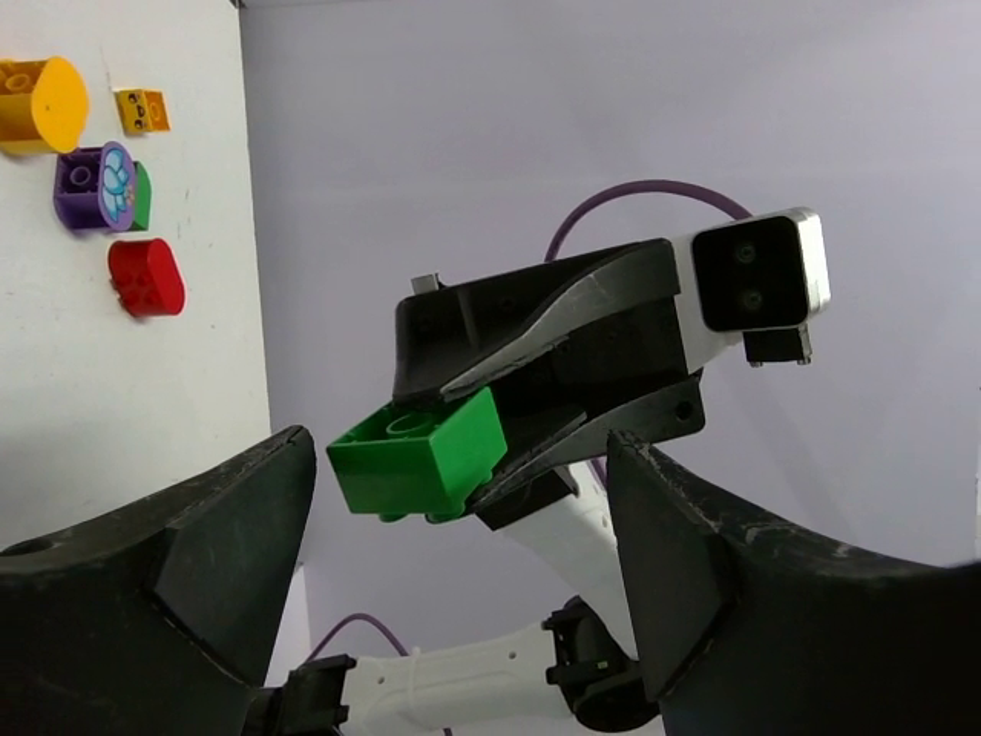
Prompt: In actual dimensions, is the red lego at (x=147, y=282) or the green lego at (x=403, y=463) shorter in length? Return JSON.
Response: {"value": "green lego"}

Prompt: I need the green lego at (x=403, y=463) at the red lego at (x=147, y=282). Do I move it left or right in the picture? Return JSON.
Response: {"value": "left"}

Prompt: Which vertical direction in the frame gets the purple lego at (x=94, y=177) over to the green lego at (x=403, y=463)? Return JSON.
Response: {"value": "down"}

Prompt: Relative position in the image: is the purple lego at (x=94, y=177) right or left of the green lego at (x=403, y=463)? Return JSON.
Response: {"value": "left"}

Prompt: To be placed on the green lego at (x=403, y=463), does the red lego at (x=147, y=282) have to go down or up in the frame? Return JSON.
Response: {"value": "down"}

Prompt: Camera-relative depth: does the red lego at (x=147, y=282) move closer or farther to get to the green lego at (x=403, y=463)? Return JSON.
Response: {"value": "closer"}

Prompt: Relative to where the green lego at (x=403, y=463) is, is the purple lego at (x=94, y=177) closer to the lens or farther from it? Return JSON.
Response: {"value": "farther"}

